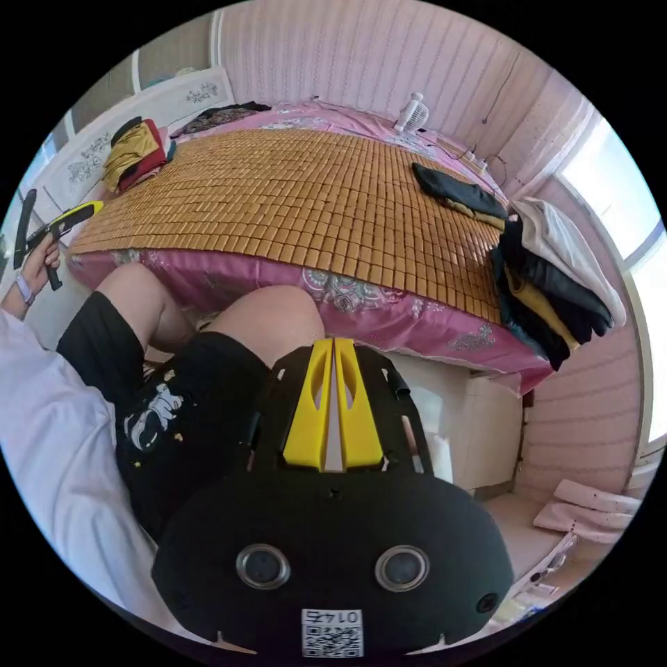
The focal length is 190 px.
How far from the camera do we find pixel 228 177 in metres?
0.424

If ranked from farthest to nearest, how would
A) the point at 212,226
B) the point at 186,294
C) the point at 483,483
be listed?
the point at 483,483 → the point at 186,294 → the point at 212,226

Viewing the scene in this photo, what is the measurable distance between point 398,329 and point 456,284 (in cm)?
18.1

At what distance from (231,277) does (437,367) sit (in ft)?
3.268

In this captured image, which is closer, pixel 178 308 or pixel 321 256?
pixel 321 256

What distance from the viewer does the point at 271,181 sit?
1.421 feet

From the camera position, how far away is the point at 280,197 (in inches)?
16.16

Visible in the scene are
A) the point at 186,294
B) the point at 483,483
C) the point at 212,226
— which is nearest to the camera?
the point at 212,226

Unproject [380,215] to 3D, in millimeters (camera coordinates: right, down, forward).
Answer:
(115, -316, 430)

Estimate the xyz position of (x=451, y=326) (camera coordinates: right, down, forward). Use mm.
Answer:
(276, -31, 412)

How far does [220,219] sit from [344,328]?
0.416 metres

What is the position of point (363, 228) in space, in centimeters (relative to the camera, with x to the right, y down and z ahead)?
(6.4, -25.5, 40.6)

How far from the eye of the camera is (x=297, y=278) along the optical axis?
0.377 m

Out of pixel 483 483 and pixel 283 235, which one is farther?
pixel 483 483

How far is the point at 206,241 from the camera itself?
346mm

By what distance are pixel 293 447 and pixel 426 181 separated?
80.8 cm

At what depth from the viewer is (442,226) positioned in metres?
0.458

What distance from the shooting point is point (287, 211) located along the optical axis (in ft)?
1.303

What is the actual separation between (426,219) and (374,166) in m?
0.314

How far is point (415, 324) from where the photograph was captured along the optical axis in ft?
1.395

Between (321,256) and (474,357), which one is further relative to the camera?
(474,357)

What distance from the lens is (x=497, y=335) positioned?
1.340ft

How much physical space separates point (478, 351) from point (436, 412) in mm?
516
